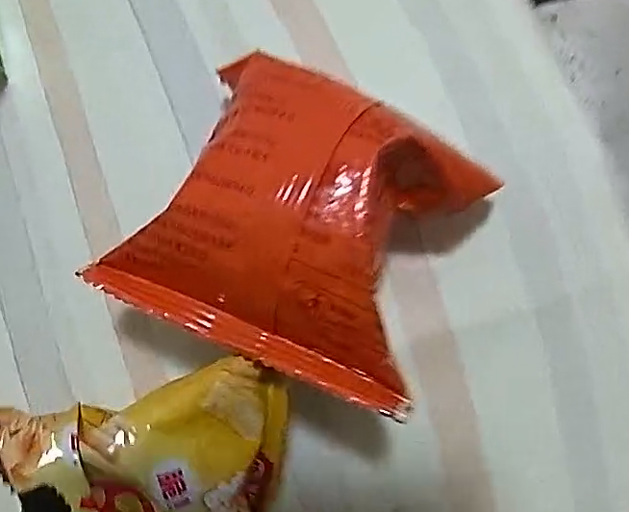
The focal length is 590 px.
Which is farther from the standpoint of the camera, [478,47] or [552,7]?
[552,7]

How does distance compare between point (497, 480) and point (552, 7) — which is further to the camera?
point (552, 7)

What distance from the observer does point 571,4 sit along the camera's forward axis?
19.84 inches

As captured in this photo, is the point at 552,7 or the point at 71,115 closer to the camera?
the point at 71,115

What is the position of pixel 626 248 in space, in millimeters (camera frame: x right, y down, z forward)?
(101, -9, 174)

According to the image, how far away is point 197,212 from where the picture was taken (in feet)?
0.484

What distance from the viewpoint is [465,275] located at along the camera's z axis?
175 millimetres

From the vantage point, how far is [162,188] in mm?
186

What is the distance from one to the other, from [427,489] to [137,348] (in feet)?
0.327

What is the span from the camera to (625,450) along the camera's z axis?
164 mm

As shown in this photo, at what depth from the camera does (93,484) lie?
13.1 centimetres

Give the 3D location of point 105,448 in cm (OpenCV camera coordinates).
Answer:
(-5.1, 4.6, 13.3)

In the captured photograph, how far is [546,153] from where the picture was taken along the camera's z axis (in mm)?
180

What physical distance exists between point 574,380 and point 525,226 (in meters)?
0.048

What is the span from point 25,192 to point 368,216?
0.120m

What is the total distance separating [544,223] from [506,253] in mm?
17

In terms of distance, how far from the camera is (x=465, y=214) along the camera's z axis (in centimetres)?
17.8

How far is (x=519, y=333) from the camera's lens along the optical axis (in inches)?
6.77

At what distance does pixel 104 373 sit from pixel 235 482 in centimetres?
6.3

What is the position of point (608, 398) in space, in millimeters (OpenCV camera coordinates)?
(94, 37, 167)

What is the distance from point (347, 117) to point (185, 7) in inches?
3.37
